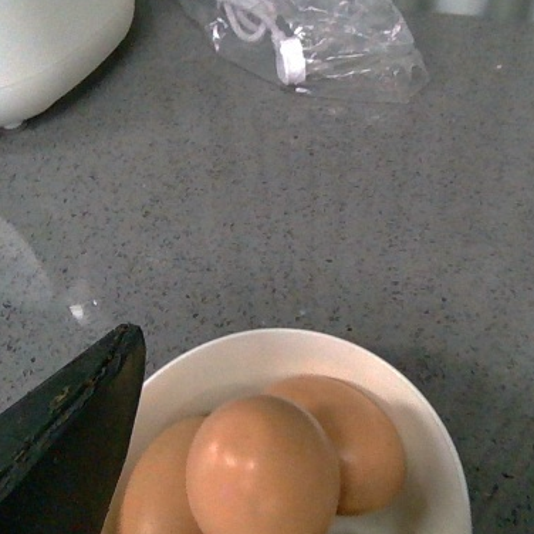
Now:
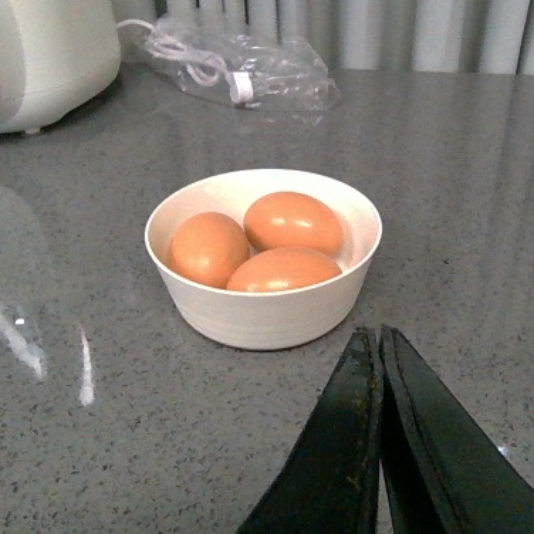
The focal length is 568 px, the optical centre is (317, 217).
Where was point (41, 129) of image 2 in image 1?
[25, 123]
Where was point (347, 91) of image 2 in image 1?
[438, 63]
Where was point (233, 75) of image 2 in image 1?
[281, 45]
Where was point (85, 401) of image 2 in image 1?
out of view
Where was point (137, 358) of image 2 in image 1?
out of view
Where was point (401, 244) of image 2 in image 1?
[495, 434]
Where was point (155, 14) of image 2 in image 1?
out of view
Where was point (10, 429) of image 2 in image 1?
out of view
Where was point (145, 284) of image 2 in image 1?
hidden
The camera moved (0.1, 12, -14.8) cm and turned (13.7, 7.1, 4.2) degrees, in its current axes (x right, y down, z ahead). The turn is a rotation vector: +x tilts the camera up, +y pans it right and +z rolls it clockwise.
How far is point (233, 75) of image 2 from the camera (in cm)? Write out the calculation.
Match in image 1: (281, 45)
Lens distortion: small
Without the rotation = (281, 45) rotated by (-13.7, -7.1, -4.2) degrees = (205, 190)
Shift in y = 190 - 75 = 115 px
Pixels from centre = 190 - 217 = -27 px
Depth = (focal length × move down - pixels from centre × move ahead) / shift = (568 × 12 - (-27) × (-14.8)) / 115 = (6816 - 399.6) / 115 = 6416.4 / 115 = 55.8 cm
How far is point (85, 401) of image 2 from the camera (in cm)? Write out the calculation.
Match in image 1: out of view, so can't triangulate
Depth ≈ 24.8 cm
